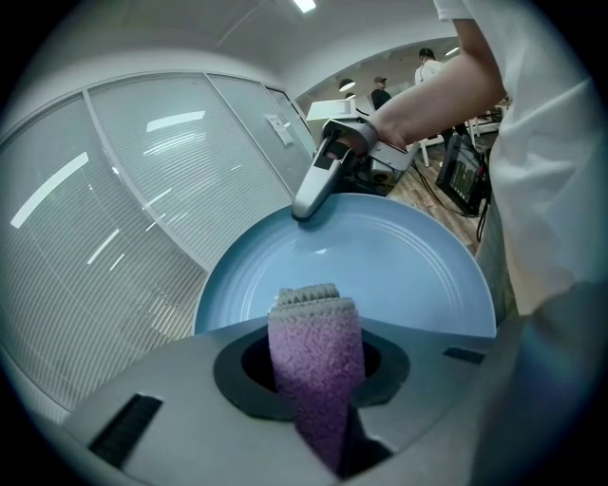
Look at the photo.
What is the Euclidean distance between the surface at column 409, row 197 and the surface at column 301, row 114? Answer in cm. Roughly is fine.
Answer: 260cm
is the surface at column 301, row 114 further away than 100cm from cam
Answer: yep
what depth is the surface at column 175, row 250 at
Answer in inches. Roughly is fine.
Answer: Maybe 22in.
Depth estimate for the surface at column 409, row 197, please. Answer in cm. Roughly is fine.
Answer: Its depth is about 154cm.
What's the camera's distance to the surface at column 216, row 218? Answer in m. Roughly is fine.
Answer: Close to 0.78m.
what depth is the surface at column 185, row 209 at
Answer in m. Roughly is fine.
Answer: About 0.63m.
